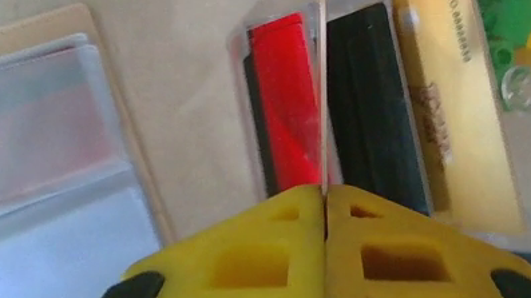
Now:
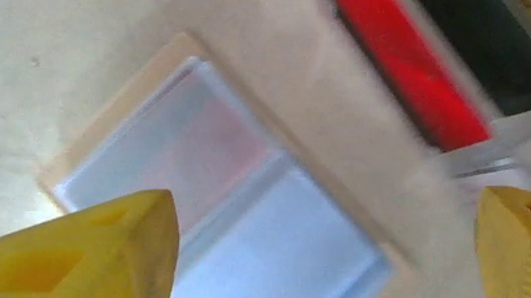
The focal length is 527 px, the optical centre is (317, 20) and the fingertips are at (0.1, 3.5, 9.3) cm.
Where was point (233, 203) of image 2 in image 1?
[53, 200]
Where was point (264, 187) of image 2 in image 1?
[95, 195]
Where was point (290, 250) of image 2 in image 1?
[81, 269]
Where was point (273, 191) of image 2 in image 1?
[103, 202]
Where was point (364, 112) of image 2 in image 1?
[226, 158]
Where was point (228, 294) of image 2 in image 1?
out of view
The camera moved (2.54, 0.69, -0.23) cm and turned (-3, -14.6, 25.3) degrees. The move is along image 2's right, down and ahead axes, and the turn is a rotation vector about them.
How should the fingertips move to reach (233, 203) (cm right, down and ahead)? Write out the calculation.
In image 1: (53, 200)
Lens distortion: small
Without the rotation = (53, 200) rotated by (3, 14.6, -25.3) degrees = (289, 219)
Parallax in x = 289 - 233 = 56 px
Pixels from centre = 289 - 317 = -28 px
Depth = (focal length × move right - pixels from centre × move ahead) / parallax = (527 × 2.54 - (-28) × (-0.23)) / 56 = (1338.58 - 6.44) / 56 = 1332.14 / 56 = 23.8 cm
Right of the camera = (x - centre x) × depth / focal length = (233 - 317) × 23.8 / 527 = -3.8 cm
Down from the camera = (y - centre y) × depth / focal length = (203 - 20) × 23.8 / 527 = 8.3 cm
Offset = (right, down, depth) - fingertips = (-3.8, 8.3, 23.8) - (0.1, 3.5, 9.3) = (-3.9, 4.8, 14.5) cm
Is that point where the fingertips would close? no
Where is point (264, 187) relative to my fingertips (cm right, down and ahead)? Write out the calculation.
In image 1: (95, 195)
Lens distortion: small
Without the rotation = (95, 195) rotated by (3, 14.6, -25.3) degrees = (321, 202)
Parallax in x = 321 - 264 = 57 px
Pixels from centre = 321 - 317 = 4 px
Depth = (focal length × move right - pixels from centre × move ahead) / parallax = (527 × 2.54 - 4 × (-0.23)) / 57 = (1338.58 - (-0.92)) / 57 = 1339.5 / 57 = 23.5 cm
Right of the camera = (x - centre x) × depth / focal length = (264 - 317) × 23.5 / 527 = -2.4 cm
Down from the camera = (y - centre y) × depth / focal length = (187 - 20) × 23.5 / 527 = 7.4 cm
Offset = (right, down, depth) - fingertips = (-2.4, 7.4, 23.5) - (0.1, 3.5, 9.3) = (-2.5, 3.9, 14.2) cm
Is that point where the fingertips would close? no
